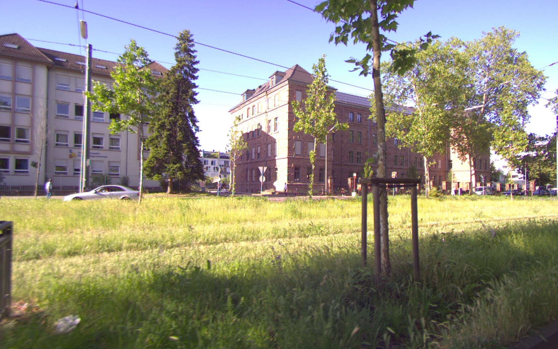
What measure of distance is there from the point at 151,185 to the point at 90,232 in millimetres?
35865

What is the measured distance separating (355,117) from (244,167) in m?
23.4

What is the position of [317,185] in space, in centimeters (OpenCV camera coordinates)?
(596, 158, 4867)

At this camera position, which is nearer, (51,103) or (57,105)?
(51,103)

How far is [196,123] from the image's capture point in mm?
35539

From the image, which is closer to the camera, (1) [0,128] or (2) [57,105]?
(1) [0,128]

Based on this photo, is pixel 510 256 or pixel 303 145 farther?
pixel 303 145

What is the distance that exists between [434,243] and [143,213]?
9283 millimetres

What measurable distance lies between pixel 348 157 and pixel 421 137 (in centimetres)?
3753

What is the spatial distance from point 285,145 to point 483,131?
26.0 meters

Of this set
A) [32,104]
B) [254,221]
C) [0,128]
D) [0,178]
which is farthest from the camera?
[0,128]

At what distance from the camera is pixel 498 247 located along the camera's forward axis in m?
5.87

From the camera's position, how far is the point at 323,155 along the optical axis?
49354 millimetres

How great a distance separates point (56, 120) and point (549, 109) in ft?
242

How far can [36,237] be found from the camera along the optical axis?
6.83m

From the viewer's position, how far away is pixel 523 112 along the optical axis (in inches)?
1748

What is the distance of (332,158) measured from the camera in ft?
189

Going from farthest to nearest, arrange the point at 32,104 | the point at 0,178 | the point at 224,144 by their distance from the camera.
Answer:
the point at 32,104 → the point at 0,178 → the point at 224,144

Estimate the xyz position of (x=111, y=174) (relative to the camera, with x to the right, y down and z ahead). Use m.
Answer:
(-21.12, -0.03, 39.34)

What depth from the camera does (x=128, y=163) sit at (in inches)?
1552

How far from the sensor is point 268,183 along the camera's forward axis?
165ft

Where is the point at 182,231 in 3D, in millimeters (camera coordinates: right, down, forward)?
(-2334, 1315, 7553)

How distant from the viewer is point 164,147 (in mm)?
31969
